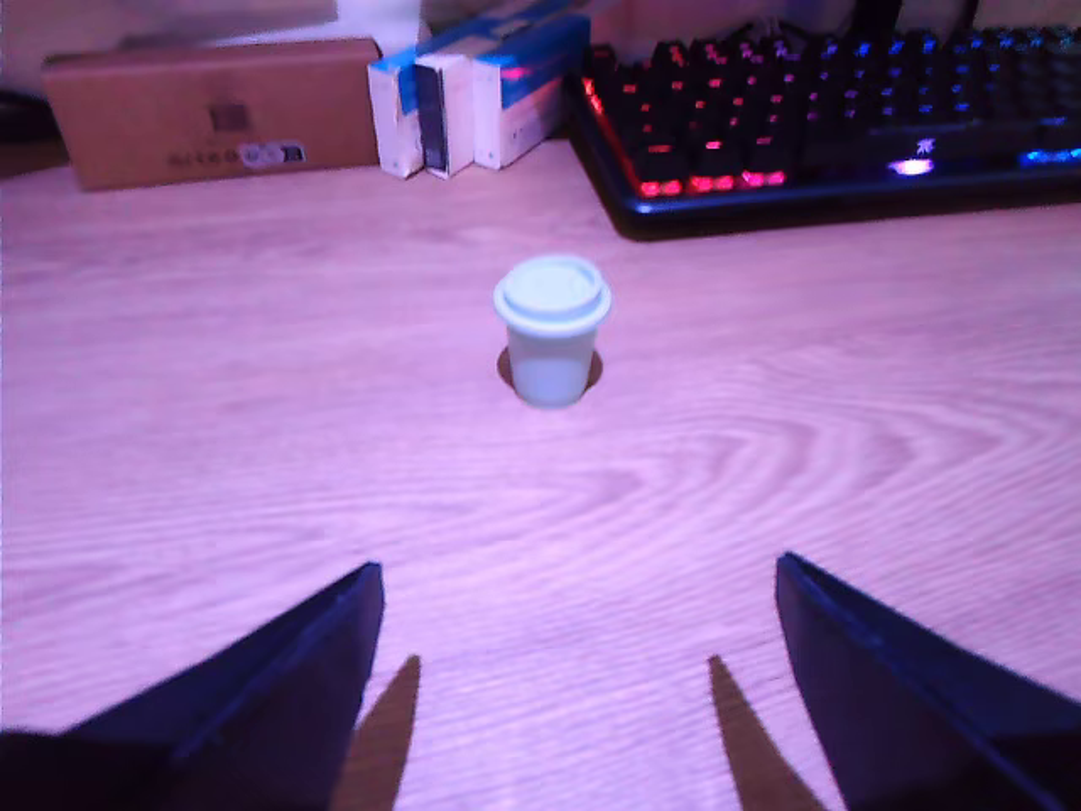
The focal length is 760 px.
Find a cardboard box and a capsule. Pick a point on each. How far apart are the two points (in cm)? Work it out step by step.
Cardboard box: pixel (210, 110), depth ~ 35.1 cm
Capsule: pixel (549, 330), depth ~ 22.5 cm
Difference across the image ~ 19.2 cm
Depth difference = 35.1 - 22.5 = 12.6 cm
Total distance = sqrt(difference across the image**2 + depth difference**2) = sqrt(19.2**2 + 12.6**2) = 23.0 cm
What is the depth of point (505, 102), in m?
0.37
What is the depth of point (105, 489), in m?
0.22
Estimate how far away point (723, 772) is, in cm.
16.6
